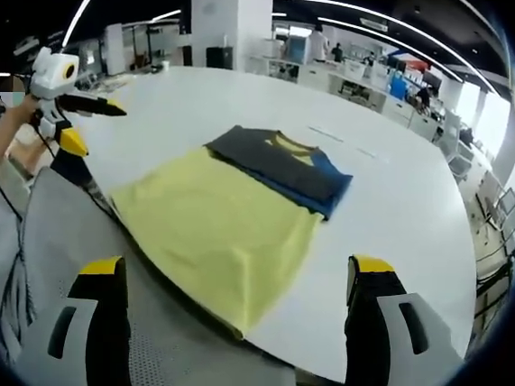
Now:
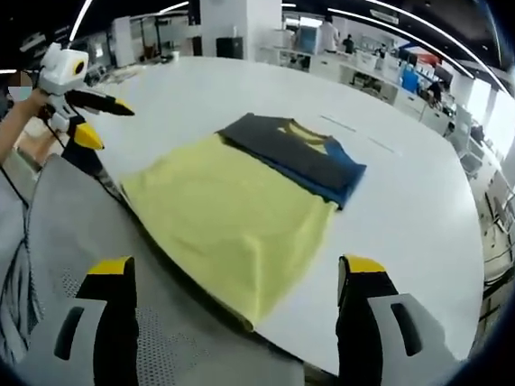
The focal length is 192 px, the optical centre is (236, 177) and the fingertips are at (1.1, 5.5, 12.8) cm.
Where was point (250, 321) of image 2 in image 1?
[239, 330]
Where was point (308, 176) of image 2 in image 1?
[295, 188]
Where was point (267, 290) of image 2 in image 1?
[255, 302]
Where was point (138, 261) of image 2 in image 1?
[129, 271]
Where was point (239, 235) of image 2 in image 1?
[228, 247]
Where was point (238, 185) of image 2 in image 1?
[226, 198]
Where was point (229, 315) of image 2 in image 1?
[219, 324]
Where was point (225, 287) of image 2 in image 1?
[214, 298]
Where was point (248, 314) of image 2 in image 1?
[237, 324]
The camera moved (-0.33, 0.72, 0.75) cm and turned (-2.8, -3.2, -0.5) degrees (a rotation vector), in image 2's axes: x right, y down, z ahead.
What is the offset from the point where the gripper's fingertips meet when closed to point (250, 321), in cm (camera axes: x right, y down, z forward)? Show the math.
Match in image 1: (239, 330)
Lens distortion: too large to triangulate
Depth by eye ≈ 17.0 cm
Right of the camera ≈ 1.5 cm
Down from the camera ≈ 16.2 cm
Offset = (right, down, depth) - fingertips = (1.5, 16.2, 17.0) - (1.1, 5.5, 12.8) = (0.4, 10.7, 4.2) cm
Between the fingers? no
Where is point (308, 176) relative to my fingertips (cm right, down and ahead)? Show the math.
Match in image 1: (295, 188)
Lens distortion: small
Without the rotation = (295, 188) rotated by (2.8, 3.2, 0.5) degrees = (307, 179)
Shift in y = 179 - 176 = 3 px, too small to triangulate
Depth by eye ≈ 34.5 cm
Right of the camera ≈ 13.7 cm
Down from the camera ≈ -0.2 cm
Offset = (right, down, depth) - fingertips = (13.7, -0.2, 34.5) - (1.1, 5.5, 12.8) = (12.6, -5.7, 21.7) cm
Between the fingers? no
